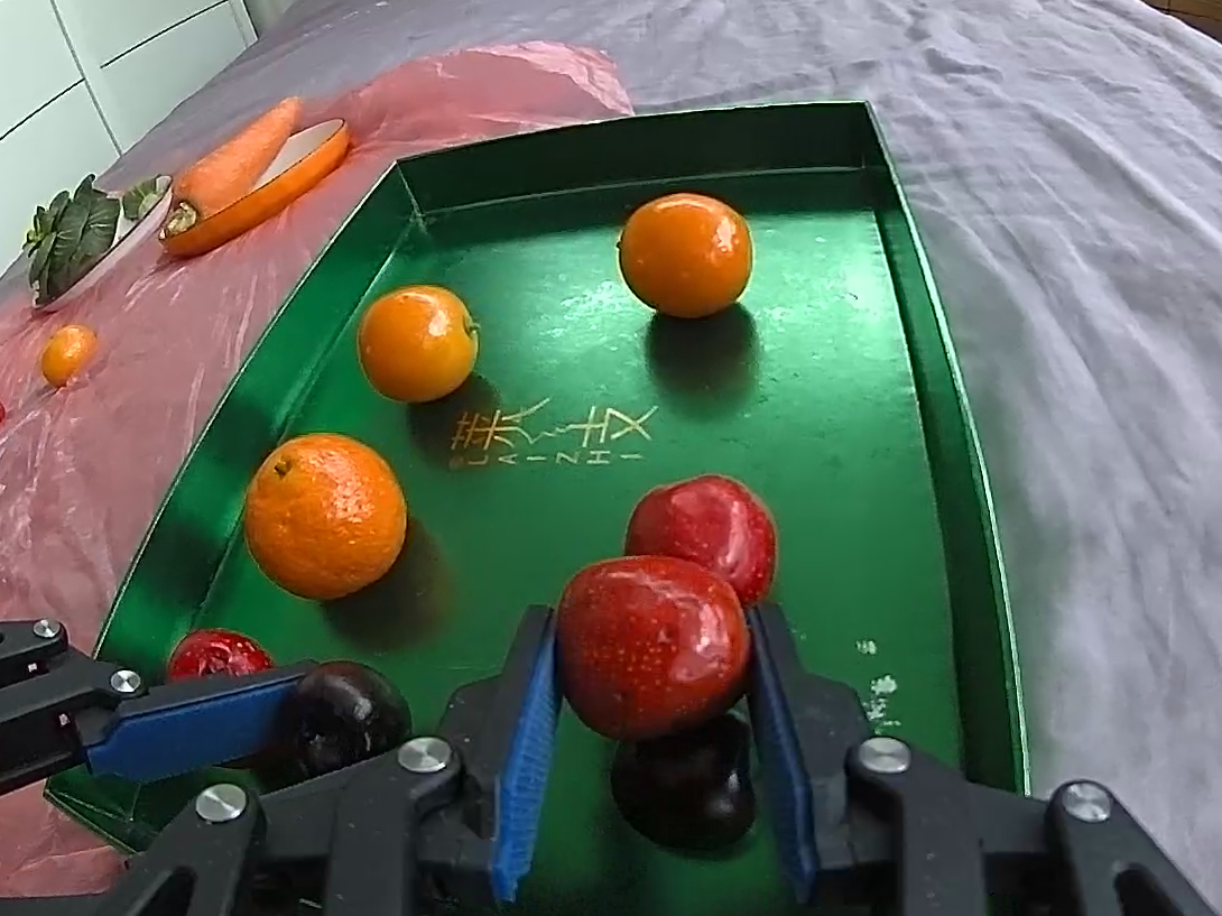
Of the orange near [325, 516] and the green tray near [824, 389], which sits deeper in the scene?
the green tray
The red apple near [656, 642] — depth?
10.4 cm
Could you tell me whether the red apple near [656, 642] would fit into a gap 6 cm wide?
yes
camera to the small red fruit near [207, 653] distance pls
13.7 cm
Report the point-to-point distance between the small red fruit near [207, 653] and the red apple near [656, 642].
11.4 cm
